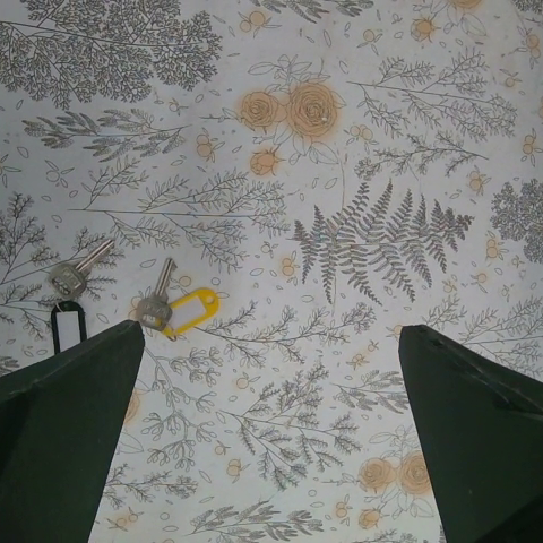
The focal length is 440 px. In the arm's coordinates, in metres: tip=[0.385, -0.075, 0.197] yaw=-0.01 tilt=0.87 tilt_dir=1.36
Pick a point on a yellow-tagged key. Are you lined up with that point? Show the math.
Yellow-tagged key: pixel (198, 306)
Where the gripper would land if lowered straight down: (215, 295)
Error right in the picture ~ -0.012 m
Error up in the picture ~ -0.007 m
Picture right, in the arm's axes = (cos(yaw), sin(yaw)) = (cos(-0.01), sin(-0.01)) = (1.000, -0.010)
Picture up, in the arm's axes = (-sin(yaw), cos(yaw)) = (0.010, 1.000)
Move = error right * picture right + error up * picture up = -0.012 * (1.000, -0.010) + (-0.007) * (0.010, 1.000) = (-0.012, -0.007) m
Target = tip + move = (0.385, -0.075) + (-0.012, -0.007) = (0.373, -0.082) m
Length of the move = sqrt((-0.012)**2 + (-0.007)**2) = 0.014 m
Lined up (within 0.02 m)? 0.014 < 0.02, so yes
